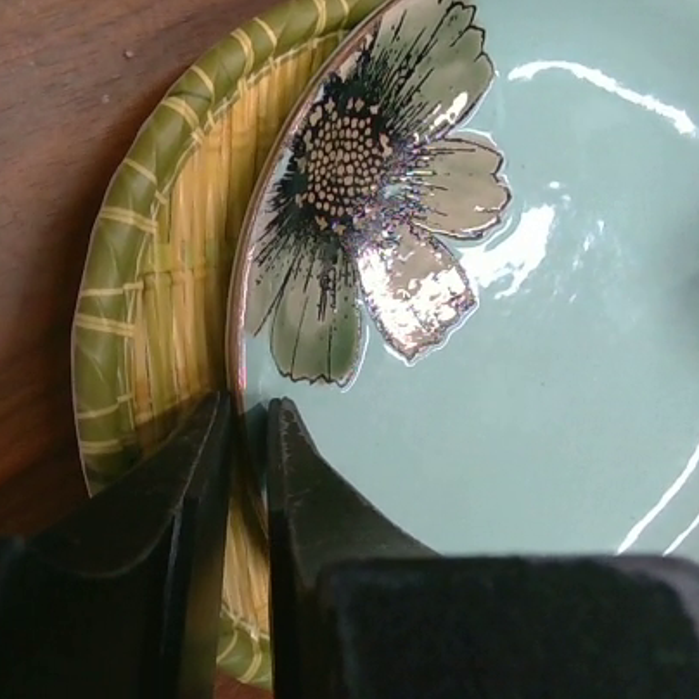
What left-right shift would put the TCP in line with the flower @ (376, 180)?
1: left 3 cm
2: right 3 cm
2
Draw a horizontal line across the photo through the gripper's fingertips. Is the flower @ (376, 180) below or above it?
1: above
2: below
1
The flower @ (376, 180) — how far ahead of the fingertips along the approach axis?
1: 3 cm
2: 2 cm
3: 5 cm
3
